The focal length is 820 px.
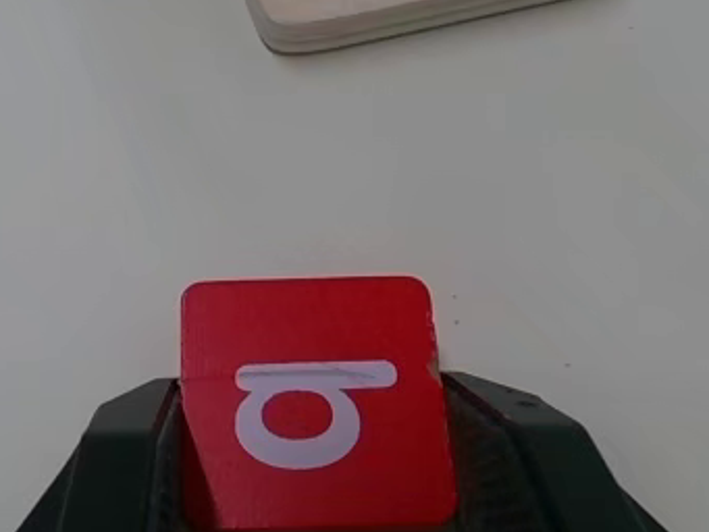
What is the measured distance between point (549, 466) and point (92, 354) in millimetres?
66

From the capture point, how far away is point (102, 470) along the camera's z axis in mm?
71

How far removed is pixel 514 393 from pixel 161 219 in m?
0.059

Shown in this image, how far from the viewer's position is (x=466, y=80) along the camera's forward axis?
0.460ft

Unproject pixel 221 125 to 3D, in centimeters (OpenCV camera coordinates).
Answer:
(-2.1, -2.2, 13.1)

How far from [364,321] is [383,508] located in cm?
2.3

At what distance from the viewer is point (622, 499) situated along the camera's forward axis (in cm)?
7.1

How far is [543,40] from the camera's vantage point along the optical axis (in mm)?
146

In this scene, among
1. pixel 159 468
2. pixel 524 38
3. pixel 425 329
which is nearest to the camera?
pixel 159 468

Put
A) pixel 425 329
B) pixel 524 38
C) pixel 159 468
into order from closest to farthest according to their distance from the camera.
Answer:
pixel 159 468 → pixel 425 329 → pixel 524 38

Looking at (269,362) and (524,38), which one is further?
(524,38)

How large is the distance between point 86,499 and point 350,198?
0.071 m

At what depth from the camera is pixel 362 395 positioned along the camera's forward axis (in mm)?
98

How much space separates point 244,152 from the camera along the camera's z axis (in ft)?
0.423

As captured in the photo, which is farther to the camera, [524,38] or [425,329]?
[524,38]

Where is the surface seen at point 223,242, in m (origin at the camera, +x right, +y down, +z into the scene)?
(-0.020, -0.004, 0.122)

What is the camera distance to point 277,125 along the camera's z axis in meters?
0.132

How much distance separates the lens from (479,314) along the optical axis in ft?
0.400

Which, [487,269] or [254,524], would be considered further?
[487,269]

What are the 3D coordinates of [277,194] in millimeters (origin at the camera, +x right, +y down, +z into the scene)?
(-12, -11, 126)

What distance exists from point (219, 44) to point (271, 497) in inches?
3.15

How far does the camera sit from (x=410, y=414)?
97 millimetres

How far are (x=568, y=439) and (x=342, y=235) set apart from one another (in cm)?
5.4
